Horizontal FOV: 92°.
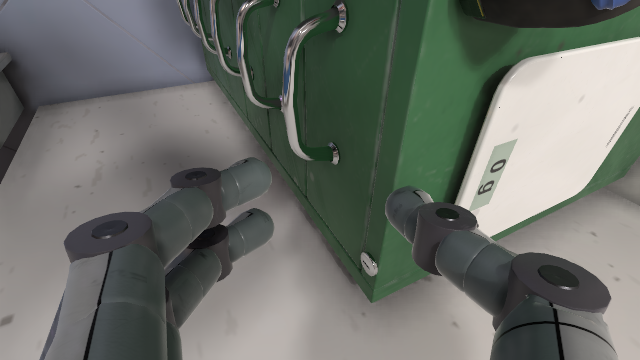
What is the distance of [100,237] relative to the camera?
2.72 inches

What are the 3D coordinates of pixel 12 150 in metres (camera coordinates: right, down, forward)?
(-0.738, -0.071, 0.745)

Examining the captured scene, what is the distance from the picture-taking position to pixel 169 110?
0.711 meters

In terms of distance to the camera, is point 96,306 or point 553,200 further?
point 553,200

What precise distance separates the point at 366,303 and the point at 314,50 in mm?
256

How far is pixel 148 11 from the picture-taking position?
721 mm

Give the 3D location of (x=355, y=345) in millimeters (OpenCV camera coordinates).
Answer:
(34, 157, 295)

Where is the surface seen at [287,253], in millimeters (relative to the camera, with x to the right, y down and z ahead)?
(-40, 91, 383)

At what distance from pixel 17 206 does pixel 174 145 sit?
237 millimetres

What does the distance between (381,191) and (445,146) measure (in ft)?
0.175

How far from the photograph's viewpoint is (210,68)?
794 millimetres

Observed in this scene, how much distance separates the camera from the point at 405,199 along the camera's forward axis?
0.116 metres

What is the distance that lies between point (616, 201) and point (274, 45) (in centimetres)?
54.5

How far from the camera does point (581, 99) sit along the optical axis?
0.749 feet

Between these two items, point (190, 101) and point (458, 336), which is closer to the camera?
point (458, 336)

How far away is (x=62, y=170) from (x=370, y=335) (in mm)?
551

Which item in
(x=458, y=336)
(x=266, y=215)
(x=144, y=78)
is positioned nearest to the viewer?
(x=266, y=215)

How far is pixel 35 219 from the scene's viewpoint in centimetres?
42.5

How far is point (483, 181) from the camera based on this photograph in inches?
8.90

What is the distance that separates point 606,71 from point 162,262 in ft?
0.989

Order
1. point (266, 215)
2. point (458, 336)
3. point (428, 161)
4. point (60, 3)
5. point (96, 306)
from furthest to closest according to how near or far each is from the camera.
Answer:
point (60, 3) > point (458, 336) > point (428, 161) > point (266, 215) > point (96, 306)

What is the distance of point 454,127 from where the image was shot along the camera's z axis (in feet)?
0.674

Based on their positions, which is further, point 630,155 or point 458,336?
point 630,155
